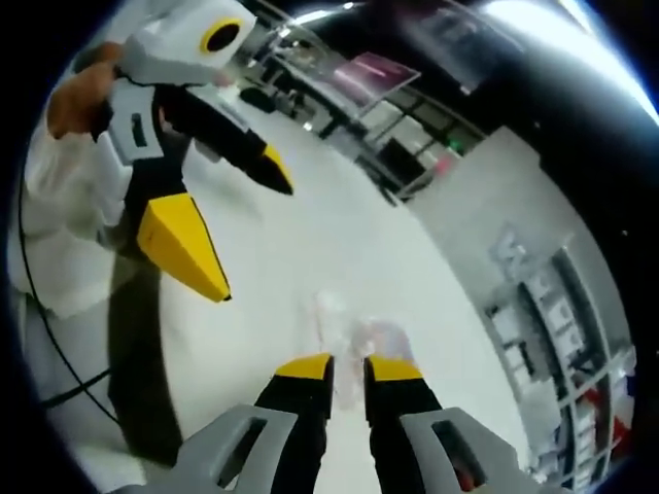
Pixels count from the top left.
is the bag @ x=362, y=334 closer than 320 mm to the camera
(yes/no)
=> yes
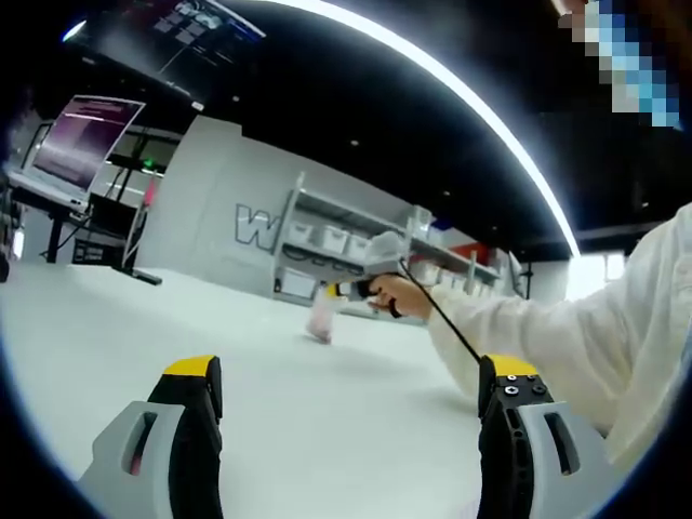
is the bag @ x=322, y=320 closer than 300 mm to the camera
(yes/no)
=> no
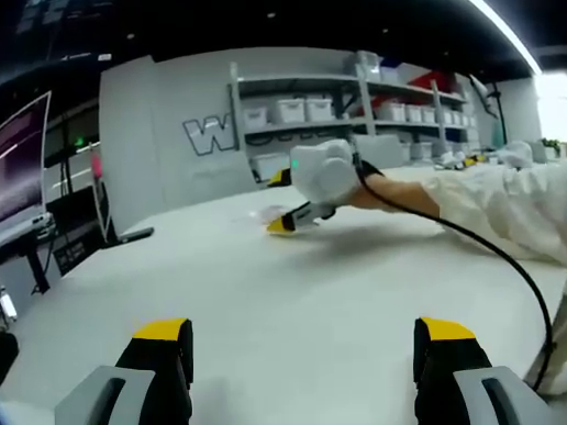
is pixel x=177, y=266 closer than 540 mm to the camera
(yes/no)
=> yes
